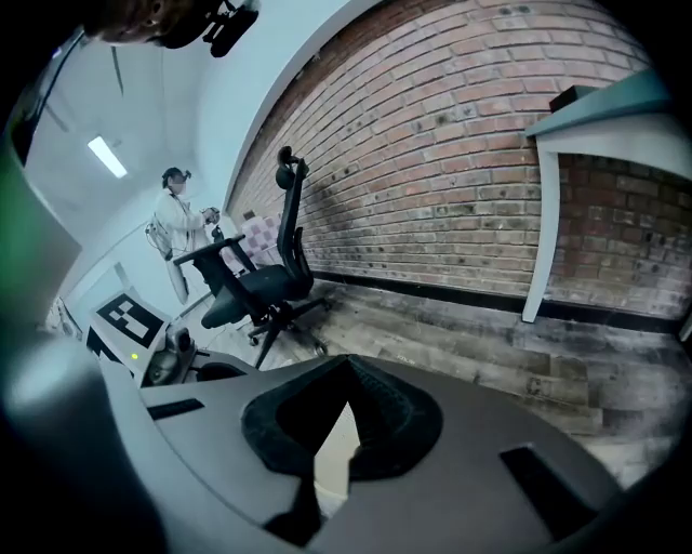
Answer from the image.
**Question:** How far does the point at (444, 350) sit from the black office chair @ (260, 287)? A rough figure will do. Write numbers in words.
**Answer:** nine hundred seven millimetres

